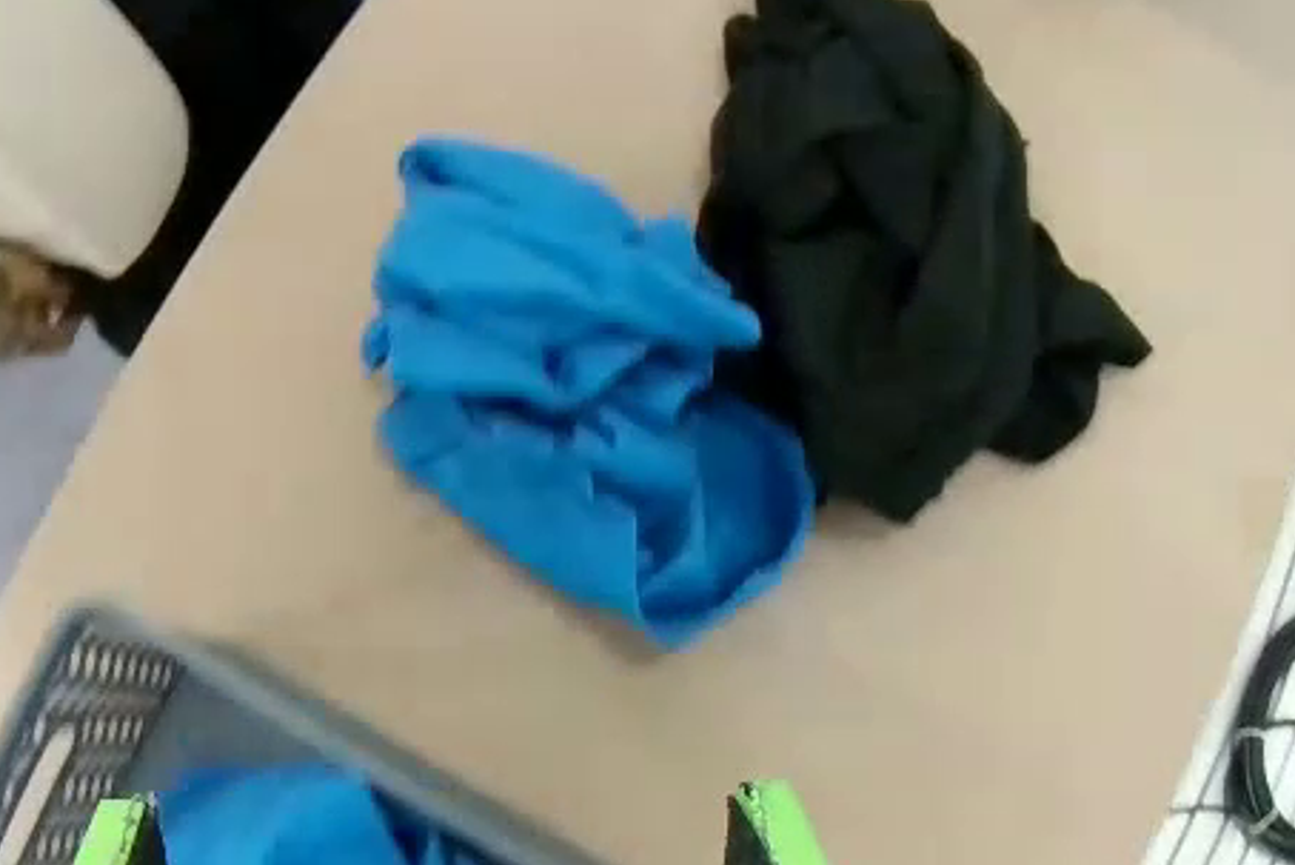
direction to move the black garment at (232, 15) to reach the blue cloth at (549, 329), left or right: right
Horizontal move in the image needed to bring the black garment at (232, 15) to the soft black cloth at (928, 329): right.
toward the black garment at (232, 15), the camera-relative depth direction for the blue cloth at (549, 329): farther
